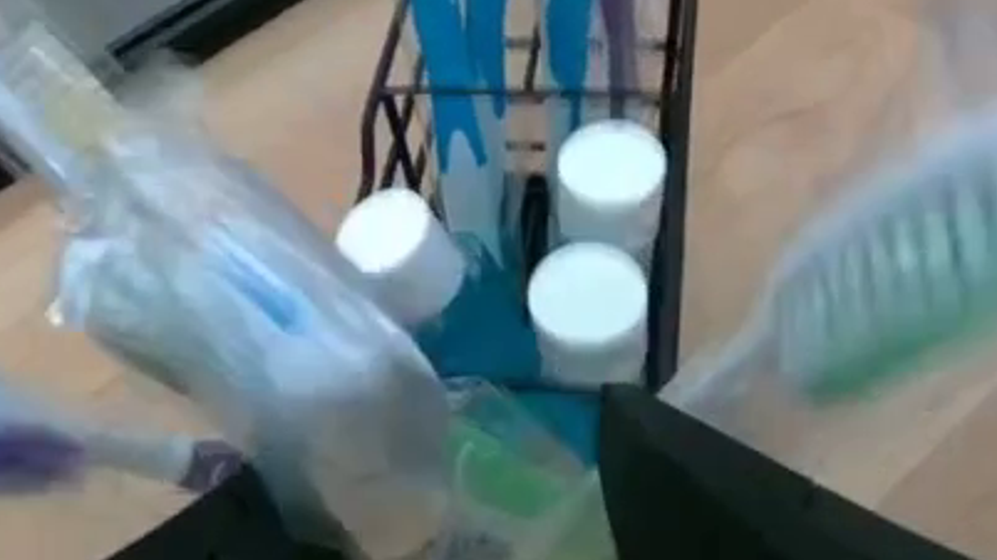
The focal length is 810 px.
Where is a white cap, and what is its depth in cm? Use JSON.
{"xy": [393, 241], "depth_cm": 16.7}
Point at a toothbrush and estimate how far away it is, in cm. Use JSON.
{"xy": [469, 192], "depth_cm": 20.2}
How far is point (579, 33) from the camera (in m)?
0.18
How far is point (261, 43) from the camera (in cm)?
35.7
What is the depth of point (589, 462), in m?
0.14
